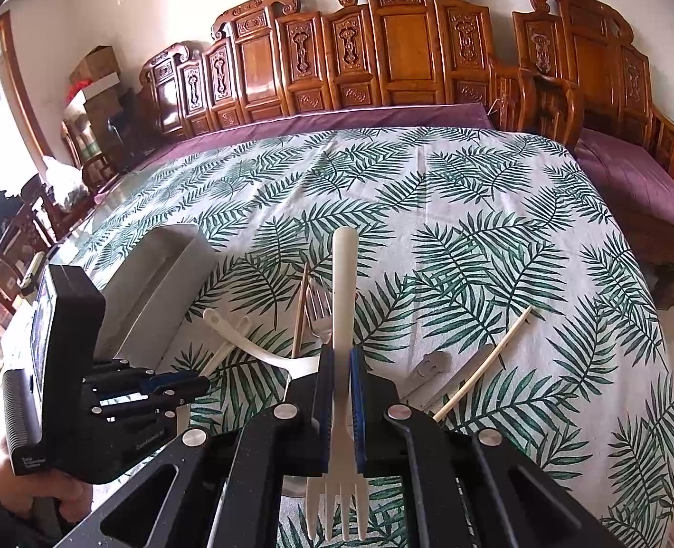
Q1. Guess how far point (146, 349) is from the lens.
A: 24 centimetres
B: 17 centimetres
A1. A: 24 centimetres

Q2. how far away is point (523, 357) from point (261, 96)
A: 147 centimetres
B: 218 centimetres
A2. A: 147 centimetres

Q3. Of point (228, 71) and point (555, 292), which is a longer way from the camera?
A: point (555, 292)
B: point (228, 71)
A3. B: point (228, 71)

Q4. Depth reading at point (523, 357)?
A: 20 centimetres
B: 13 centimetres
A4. A: 20 centimetres

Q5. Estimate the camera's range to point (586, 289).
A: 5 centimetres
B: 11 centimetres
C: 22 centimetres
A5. C: 22 centimetres

